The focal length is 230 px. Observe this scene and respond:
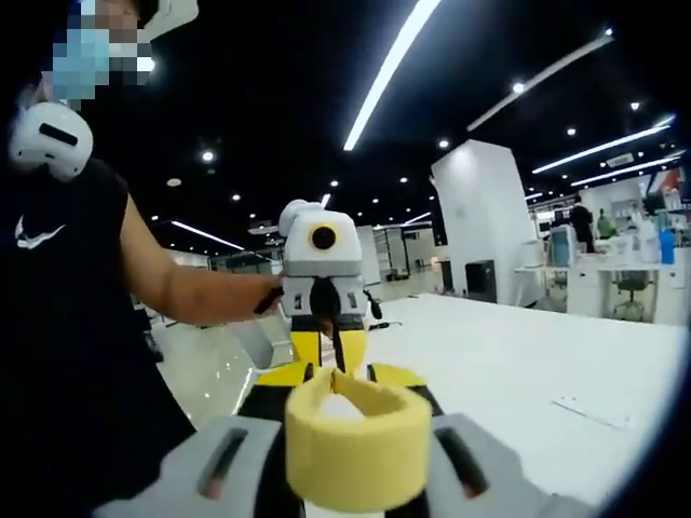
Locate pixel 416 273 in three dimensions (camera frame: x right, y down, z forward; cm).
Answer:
(178.7, 22.3, 518.4)

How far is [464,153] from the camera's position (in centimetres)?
256.7

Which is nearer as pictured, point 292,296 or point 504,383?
point 292,296

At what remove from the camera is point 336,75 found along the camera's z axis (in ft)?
5.210

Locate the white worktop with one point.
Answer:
[541,356]

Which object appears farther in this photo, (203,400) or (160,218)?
(160,218)

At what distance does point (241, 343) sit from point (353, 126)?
90.86 inches

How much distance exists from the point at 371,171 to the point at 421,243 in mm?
2204

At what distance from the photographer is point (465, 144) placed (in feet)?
8.181

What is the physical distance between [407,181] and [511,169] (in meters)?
2.128

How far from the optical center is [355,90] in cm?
182.2

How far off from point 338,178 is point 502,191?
2.747m

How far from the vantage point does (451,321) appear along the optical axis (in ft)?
3.606

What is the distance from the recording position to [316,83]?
5.525 feet

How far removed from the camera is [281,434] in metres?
0.053

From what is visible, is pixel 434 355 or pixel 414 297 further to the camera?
pixel 414 297

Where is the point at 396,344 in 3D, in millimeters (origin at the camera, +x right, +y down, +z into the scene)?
(251, 363, 954)

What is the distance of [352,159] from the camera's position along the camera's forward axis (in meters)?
3.277
